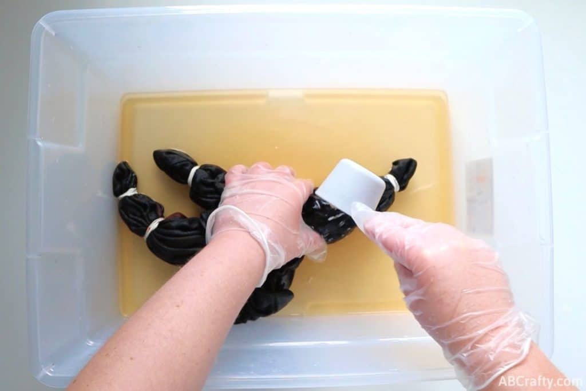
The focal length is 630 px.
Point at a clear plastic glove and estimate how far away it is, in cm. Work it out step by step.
Location: (268, 213)
Opposite edges: (225, 175), (320, 260)
Apparent size = sqrt((320 - 225)^2 + (260 - 175)^2) = 127 px
Actual size ≈ 15.5 cm
Depth = focal length * actual size / apparent size = 630 * 15.5 / 127 = 76.9 cm
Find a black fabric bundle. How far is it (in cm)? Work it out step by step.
Location: (209, 196)
Opposite edges: (119, 210), (387, 208)
Apparent size = sqrt((387 - 119)^2 + (210 - 208)^2) = 268 px
Actual size ≈ 34.6 cm
Depth = focal length * actual size / apparent size = 630 * 34.6 / 268 = 81.3 cm
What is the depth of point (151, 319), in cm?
58.6
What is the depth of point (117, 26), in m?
0.785
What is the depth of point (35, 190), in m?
0.733
